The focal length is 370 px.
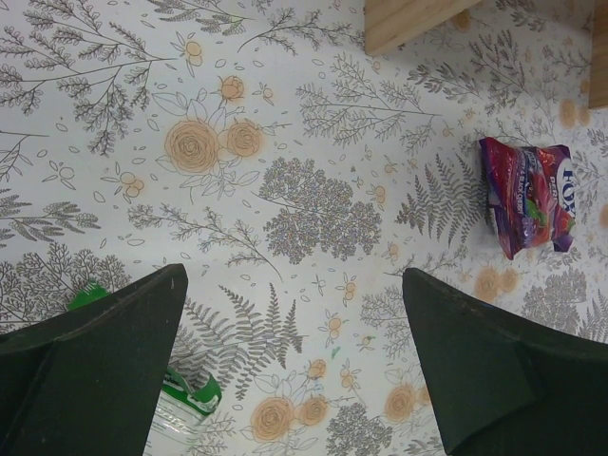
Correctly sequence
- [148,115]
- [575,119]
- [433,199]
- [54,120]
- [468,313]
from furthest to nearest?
[575,119] → [433,199] → [148,115] → [54,120] → [468,313]

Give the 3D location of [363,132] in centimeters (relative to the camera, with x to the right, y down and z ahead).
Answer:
(6.2, -9.2, 34.5)

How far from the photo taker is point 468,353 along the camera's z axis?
0.093 metres

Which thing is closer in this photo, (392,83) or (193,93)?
(193,93)

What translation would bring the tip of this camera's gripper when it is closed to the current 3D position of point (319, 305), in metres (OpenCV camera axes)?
(0.022, 0.048, 0.186)

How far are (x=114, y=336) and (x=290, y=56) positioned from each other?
27.7 centimetres

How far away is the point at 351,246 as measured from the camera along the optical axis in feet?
1.138

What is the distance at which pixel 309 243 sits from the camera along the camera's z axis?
32.7 cm

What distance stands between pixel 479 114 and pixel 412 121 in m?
0.100

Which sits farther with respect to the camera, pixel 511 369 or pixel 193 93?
pixel 193 93

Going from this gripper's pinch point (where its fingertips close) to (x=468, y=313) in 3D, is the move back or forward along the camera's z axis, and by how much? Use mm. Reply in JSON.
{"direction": "back", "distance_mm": 54}

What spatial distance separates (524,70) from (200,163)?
410 mm

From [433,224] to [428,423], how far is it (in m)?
0.220

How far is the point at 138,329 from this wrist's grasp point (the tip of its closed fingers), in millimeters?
62

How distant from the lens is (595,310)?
1.821 ft

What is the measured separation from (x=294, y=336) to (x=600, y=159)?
528 millimetres

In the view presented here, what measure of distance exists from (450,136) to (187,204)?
0.284 meters

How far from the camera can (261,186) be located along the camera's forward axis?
0.303 meters

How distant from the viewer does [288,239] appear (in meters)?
0.317

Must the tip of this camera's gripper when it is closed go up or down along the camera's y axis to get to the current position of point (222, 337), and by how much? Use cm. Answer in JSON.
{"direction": "down", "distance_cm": 6.7}

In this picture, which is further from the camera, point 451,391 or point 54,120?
point 54,120

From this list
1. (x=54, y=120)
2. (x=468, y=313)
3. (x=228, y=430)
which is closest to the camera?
(x=468, y=313)

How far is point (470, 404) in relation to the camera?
0.092 meters

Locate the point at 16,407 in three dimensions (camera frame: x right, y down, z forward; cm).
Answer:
(-4.6, 2.9, 6.1)

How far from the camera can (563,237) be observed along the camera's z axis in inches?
17.02

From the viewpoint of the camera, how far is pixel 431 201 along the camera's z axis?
15.31 inches

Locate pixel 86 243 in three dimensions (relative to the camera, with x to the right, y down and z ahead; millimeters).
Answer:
(-142, 8, 250)
